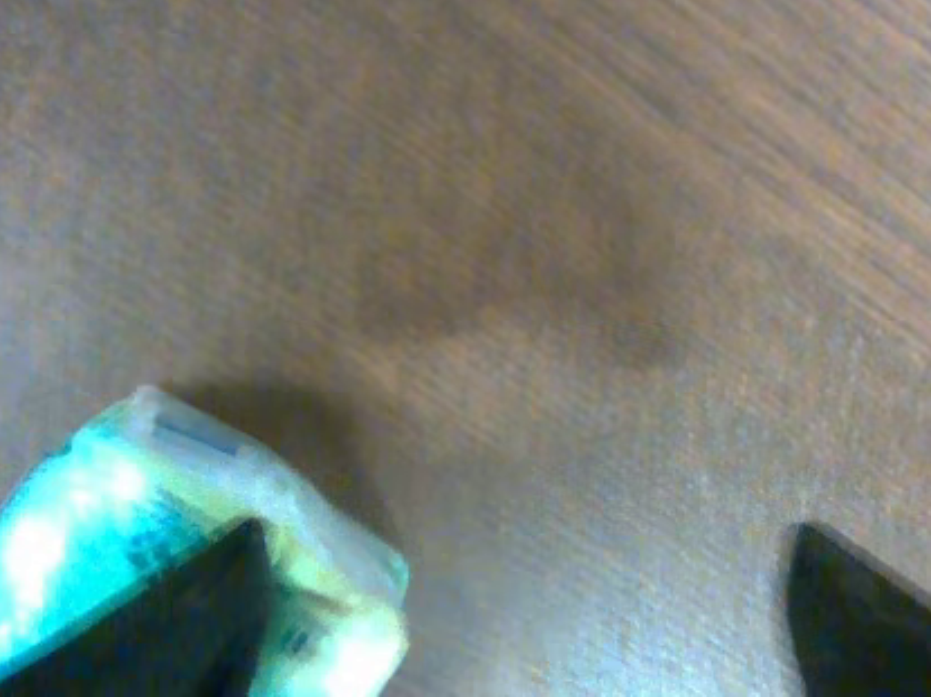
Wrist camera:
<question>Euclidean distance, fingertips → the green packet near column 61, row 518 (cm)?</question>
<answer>I estimate 5.7 centimeters.</answer>
